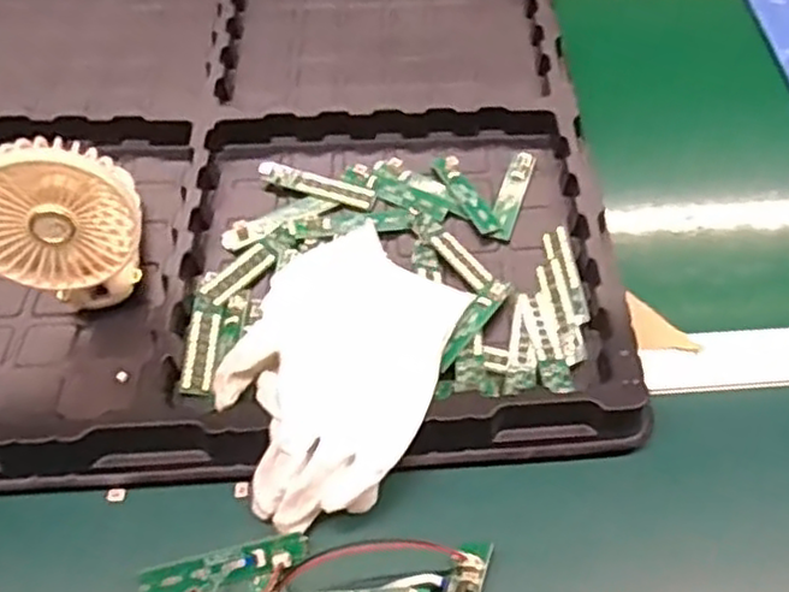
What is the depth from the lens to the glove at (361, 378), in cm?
45.6
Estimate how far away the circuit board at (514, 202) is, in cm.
56.6
